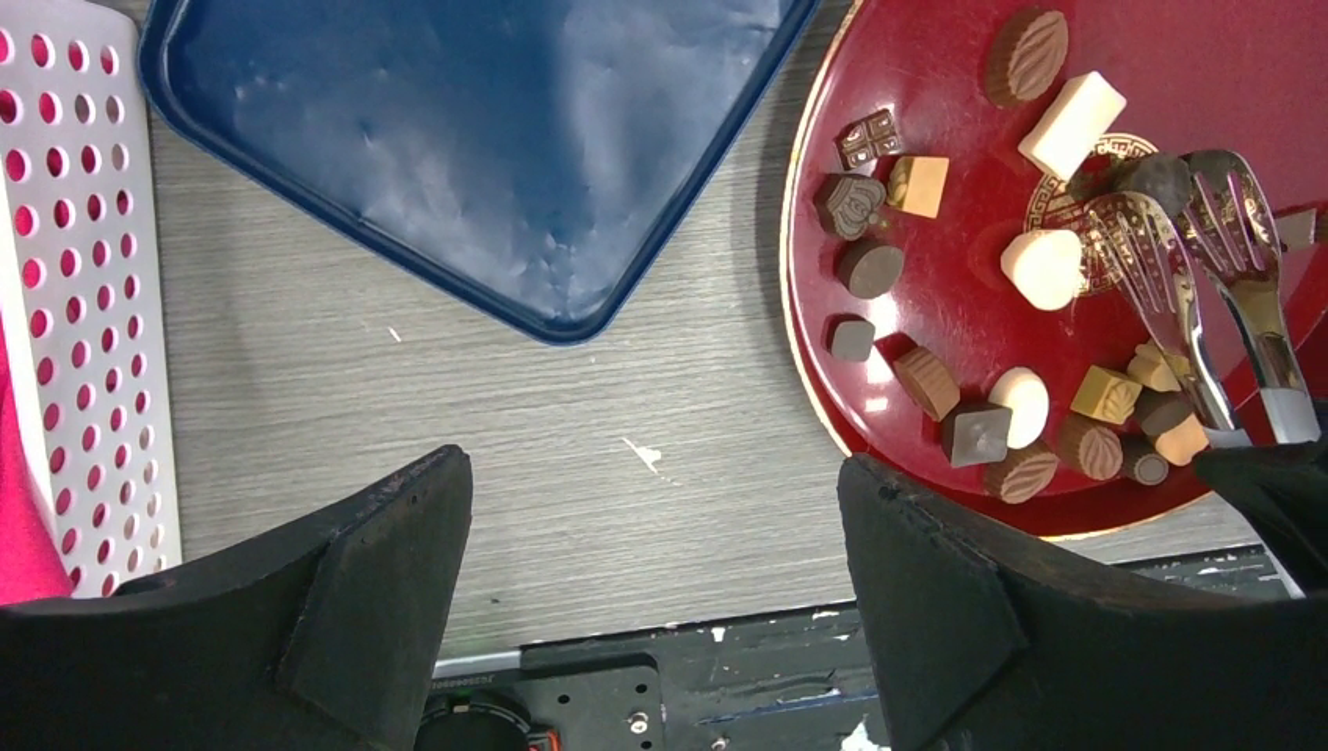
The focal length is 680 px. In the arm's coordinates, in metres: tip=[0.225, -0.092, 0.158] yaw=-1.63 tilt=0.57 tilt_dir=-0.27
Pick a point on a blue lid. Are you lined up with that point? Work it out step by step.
Blue lid: pixel (500, 133)
Spot straight below the gripper: (612, 320)
Offset right in the picture ≈ -0.040 m
Offset up in the picture ≈ 0.073 m
Picture right, in the arm's axes = (cos(yaw), sin(yaw)) = (cos(-1.63), sin(-1.63)) = (-0.059, -0.998)
Picture up, in the arm's axes = (-sin(yaw), cos(yaw)) = (0.998, -0.059)
Move = offset right · picture right + offset up · picture up = -0.040 · (-0.059, -0.998) + 0.073 · (0.998, -0.059) = (0.075, 0.036) m
New position = tip + move = (0.225, -0.092) + (0.075, 0.036) = (0.300, -0.056) m
Distance to move = √(0.075² + 0.036²) = 0.083 m
Lined up (within 0.02 m)? 0.083 ≥ 0.02, so no
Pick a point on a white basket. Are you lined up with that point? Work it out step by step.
White basket: pixel (80, 282)
Spot straight below the gripper: (612, 320)
Offset right in the picture ≈ -0.170 m
Offset up in the picture ≈ 0.028 m
Picture right, in the arm's axes = (cos(yaw), sin(yaw)) = (cos(-1.63), sin(-1.63)) = (-0.059, -0.998)
Picture up, in the arm's axes = (-sin(yaw), cos(yaw)) = (0.998, -0.059)
Move = offset right · picture right + offset up · picture up = -0.170 · (-0.059, -0.998) + 0.028 · (0.998, -0.059) = (0.038, 0.168) m
New position = tip + move = (0.225, -0.092) + (0.038, 0.168) = (0.263, 0.076) m
Distance to move = √(0.038² + 0.168²) = 0.172 m
Lined up (within 0.02 m)? 0.172 ≥ 0.02, so no
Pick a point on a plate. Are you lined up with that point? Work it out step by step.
Plate: pixel (905, 55)
Spot straight below the gripper: (612, 320)
Offset right in the picture ≈ 0.116 m
Offset up in the picture ≈ 0.102 m
Picture right, in the arm's axes = (cos(yaw), sin(yaw)) = (cos(-1.63), sin(-1.63)) = (-0.059, -0.998)
Picture up, in the arm's axes = (-sin(yaw), cos(yaw)) = (0.998, -0.059)
Move = offset right · picture right + offset up · picture up = 0.116 · (-0.059, -0.998) + 0.102 · (0.998, -0.059) = (0.095, -0.122) m
New position = tip + move = (0.225, -0.092) + (0.095, -0.122) = (0.320, -0.214) m
Distance to move = √(0.095² + (-0.122)²) = 0.155 m
Lined up (within 0.02 m)? 0.155 ≥ 0.02, so no
